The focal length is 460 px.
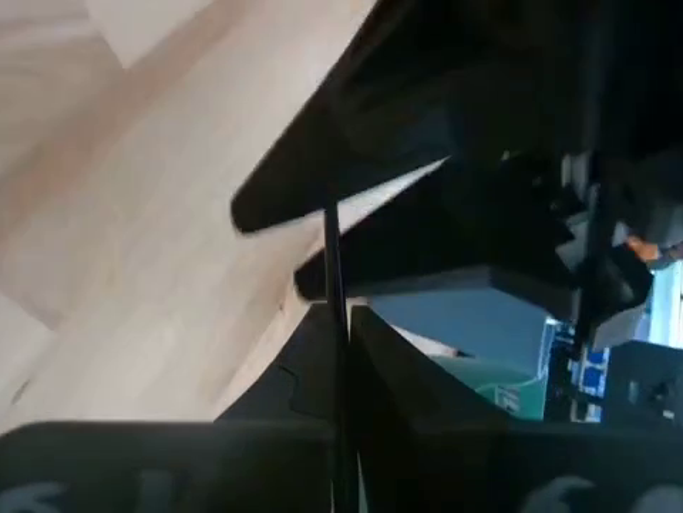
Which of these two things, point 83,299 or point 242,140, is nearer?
point 83,299

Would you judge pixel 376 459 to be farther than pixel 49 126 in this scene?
No

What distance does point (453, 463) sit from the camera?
5.1cm

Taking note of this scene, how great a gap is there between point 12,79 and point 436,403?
139mm

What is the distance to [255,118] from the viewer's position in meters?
0.214

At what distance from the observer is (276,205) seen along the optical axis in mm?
107

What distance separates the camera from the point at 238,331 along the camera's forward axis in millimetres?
224

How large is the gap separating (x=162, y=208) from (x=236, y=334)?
3.09 inches

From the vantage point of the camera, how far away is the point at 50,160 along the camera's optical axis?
134 millimetres

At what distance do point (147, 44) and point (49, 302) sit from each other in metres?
0.095

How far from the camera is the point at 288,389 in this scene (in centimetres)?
6.6

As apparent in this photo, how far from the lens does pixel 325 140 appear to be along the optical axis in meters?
0.105

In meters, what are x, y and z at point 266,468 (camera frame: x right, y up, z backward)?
(-0.006, -0.016, -0.034)

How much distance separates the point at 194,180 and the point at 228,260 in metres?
0.042

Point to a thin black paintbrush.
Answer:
(332, 257)

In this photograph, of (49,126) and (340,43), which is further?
(340,43)

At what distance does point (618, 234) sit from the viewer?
145 millimetres

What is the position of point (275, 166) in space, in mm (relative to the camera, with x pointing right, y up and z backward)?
(-16, 22, -111)
